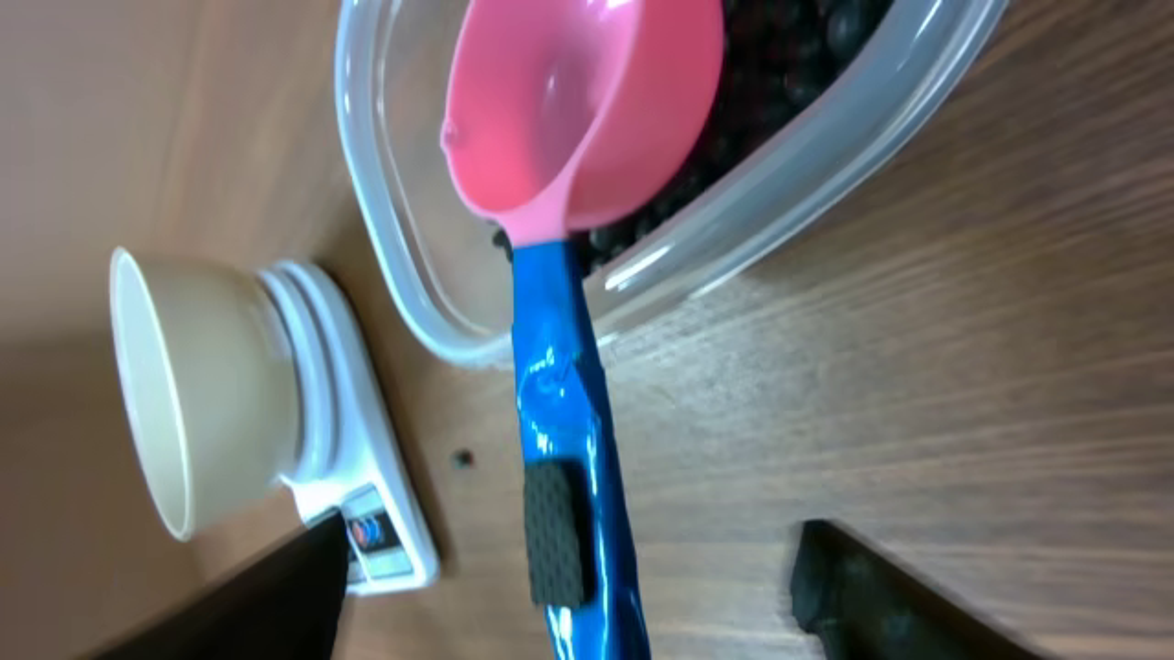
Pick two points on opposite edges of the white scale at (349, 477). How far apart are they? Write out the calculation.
True span ≈ 20.6 cm
Edges: (273, 267), (385, 591)
Span in the image = √((385 - 273)² + (591 - 267)²) = 343 px
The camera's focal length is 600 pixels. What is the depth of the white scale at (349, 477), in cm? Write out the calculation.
Depth = focal length × true span / span in the image = 600 × 20.6 / 343 = 36.0 cm
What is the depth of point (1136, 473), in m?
0.12
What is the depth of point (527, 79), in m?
0.15
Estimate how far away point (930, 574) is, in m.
0.15
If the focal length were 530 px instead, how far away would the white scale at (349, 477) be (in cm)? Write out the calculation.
Depth = focal length × true span / span in the image = 530 × 20.6 / 343 = 31.8 cm
